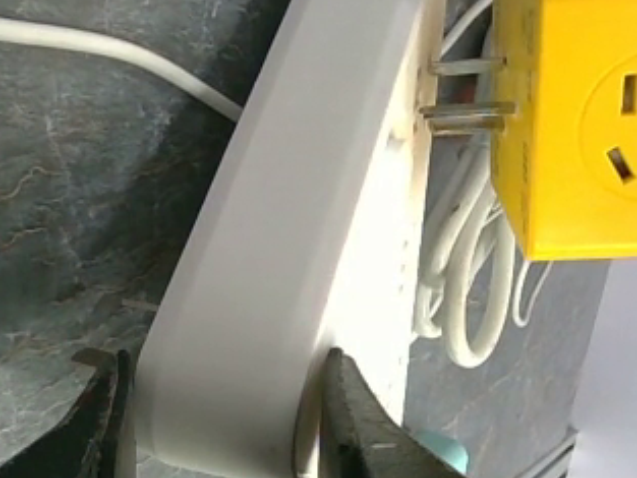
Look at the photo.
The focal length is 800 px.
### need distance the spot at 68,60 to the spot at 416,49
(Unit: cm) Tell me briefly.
Somewhere around 7.9 centimetres.

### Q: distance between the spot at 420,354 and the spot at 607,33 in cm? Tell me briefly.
About 21.3 centimetres, straight-line.

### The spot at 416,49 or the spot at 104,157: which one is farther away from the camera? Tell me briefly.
Looks like the spot at 416,49.

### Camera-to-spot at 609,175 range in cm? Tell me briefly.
16.9 centimetres, roughly.

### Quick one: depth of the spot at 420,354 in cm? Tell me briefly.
That's 35.2 centimetres.

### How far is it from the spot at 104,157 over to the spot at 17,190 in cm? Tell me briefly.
Roughly 2.2 centimetres in a straight line.

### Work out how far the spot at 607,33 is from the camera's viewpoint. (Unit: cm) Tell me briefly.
Close to 15.9 centimetres.

